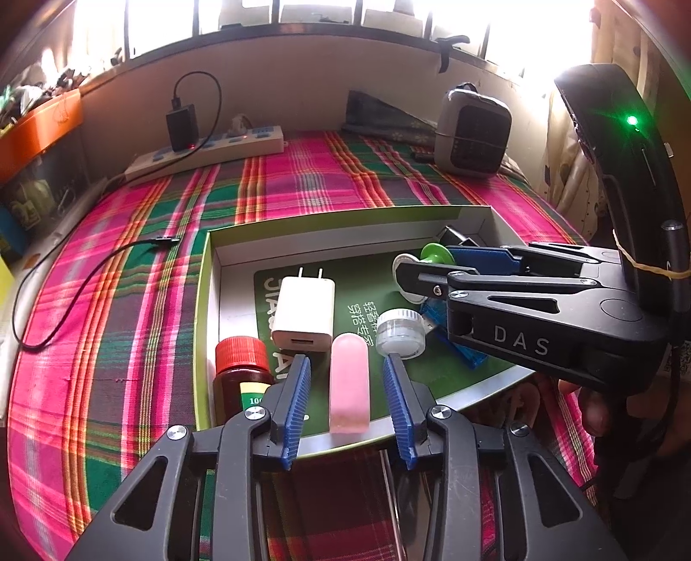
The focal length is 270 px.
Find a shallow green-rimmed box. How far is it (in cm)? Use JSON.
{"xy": [345, 213], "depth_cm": 18.3}
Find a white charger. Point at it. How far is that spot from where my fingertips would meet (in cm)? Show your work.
Where the fingertips would meet: at (344, 362), depth ≈ 13.1 cm
White charger: at (304, 315), depth ≈ 14.1 cm
Ahead = object depth − fingertip depth = 14.1 − 13.1 = 1.0 cm
Right of the fingertips ≈ -2.1 cm
Down from the fingertips ≈ -2.3 cm
Straight-line distance = √(ahead² + right² + down²) = √(1.0² + (-2.1)² + (-2.3)²) = 3.3 cm
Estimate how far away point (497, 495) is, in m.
0.051
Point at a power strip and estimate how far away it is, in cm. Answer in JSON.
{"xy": [207, 152], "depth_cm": 30.0}
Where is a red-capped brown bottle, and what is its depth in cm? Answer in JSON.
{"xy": [242, 376], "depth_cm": 10.5}
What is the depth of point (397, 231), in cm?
20.5
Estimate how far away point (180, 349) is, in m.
0.142
